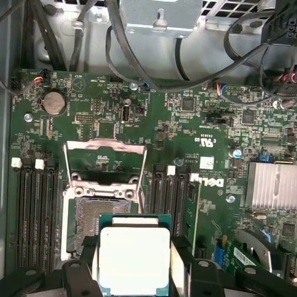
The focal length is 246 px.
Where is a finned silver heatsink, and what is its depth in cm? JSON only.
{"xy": [273, 184], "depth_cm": 22.7}
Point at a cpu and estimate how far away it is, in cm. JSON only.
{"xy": [134, 256], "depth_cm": 14.4}
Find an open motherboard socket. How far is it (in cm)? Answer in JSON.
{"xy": [87, 213], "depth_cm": 23.1}
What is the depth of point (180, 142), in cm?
23.3
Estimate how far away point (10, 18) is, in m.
0.214
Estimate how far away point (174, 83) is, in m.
0.228
